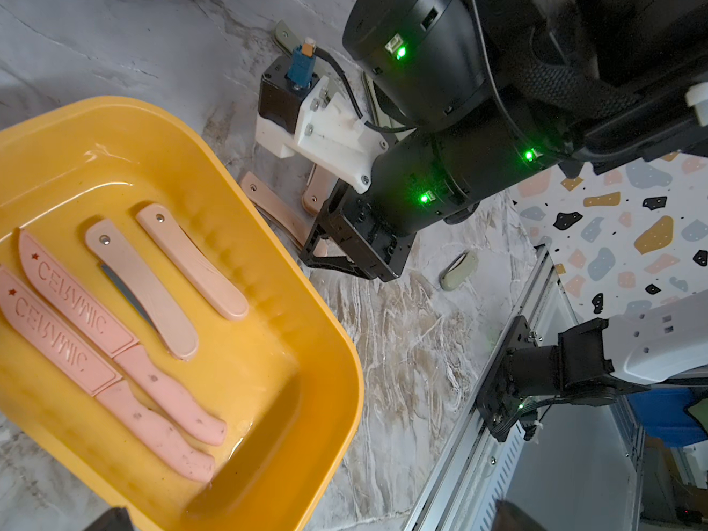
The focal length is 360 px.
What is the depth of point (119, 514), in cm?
9.1
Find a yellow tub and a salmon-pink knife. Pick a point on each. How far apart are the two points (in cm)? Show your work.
Yellow tub: at (108, 155), depth ≈ 22.2 cm
Salmon-pink knife: at (29, 314), depth ≈ 20.3 cm
Offset in the image plane ≈ 9.7 cm
Depth offset = 22.2 - 20.3 = 1.9 cm
Total distance = sqrt(offset in the image plane^2 + depth offset^2) = sqrt(9.7^2 + 1.9^2) = 9.9 cm
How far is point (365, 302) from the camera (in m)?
0.378
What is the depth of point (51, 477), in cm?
20.4
